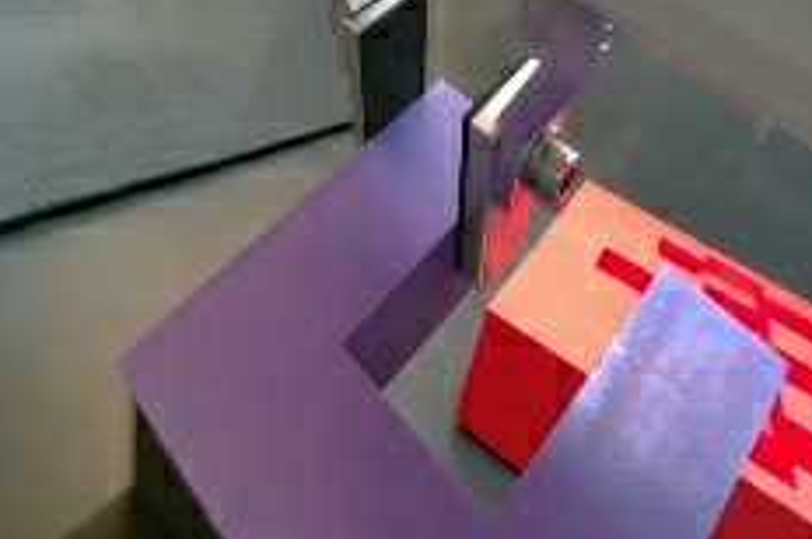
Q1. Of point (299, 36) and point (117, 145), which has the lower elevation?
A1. point (117, 145)

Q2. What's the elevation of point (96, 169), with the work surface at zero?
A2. 0.6 in

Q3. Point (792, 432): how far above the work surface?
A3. 1.7 in

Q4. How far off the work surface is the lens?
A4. 6.0 in

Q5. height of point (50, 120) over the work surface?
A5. 1.3 in

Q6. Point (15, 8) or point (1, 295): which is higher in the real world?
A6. point (15, 8)

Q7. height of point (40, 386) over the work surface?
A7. 0.0 in

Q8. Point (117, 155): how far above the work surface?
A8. 0.7 in

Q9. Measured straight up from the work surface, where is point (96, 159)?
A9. 0.7 in

